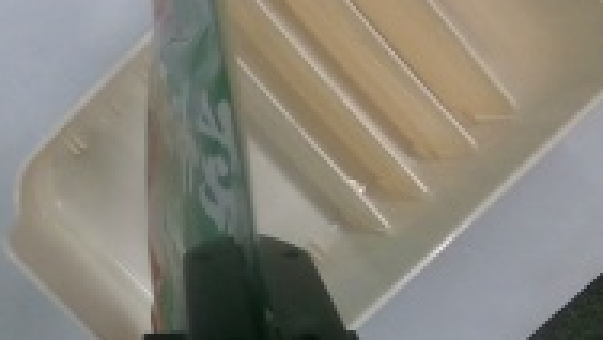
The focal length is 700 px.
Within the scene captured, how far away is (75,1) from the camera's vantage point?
34.0 centimetres

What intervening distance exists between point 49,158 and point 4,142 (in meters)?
0.040

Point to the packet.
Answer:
(190,142)

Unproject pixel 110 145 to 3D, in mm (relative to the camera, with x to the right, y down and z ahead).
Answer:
(-96, -12, 343)

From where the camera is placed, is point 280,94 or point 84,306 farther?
point 280,94

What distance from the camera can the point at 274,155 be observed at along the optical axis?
1.180 ft

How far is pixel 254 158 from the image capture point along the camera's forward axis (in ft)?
1.181

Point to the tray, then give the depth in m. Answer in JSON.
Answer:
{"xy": [463, 14], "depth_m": 0.355}

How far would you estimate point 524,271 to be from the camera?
1.299ft

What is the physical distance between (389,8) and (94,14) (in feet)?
0.461

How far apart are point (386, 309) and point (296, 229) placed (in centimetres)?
6.8

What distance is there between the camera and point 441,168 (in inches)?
13.42

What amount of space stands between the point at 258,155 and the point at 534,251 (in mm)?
158

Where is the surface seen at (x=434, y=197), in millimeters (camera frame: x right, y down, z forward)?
(57, 13, 322)

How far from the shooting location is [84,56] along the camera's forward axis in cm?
34.3

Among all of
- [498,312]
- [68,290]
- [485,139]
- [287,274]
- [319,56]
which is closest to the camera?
[287,274]

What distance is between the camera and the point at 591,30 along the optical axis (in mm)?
309

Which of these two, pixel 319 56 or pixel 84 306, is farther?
pixel 319 56

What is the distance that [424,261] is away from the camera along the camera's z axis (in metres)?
0.287
